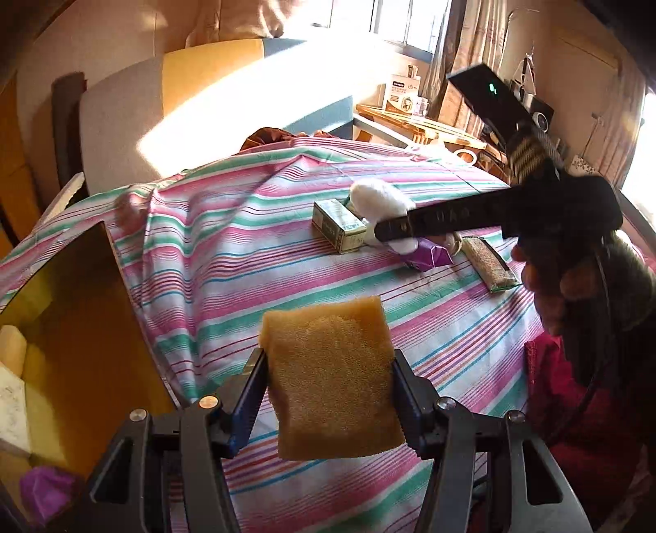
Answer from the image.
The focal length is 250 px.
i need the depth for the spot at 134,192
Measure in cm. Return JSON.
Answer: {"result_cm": 32.1}
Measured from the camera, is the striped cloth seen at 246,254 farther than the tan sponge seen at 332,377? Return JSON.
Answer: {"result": true}
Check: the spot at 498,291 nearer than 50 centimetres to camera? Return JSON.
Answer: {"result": true}
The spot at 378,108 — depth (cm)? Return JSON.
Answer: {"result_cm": 106.3}
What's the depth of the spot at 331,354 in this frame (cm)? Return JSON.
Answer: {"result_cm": 10.2}
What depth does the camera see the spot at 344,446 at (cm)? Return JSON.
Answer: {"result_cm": 8.8}
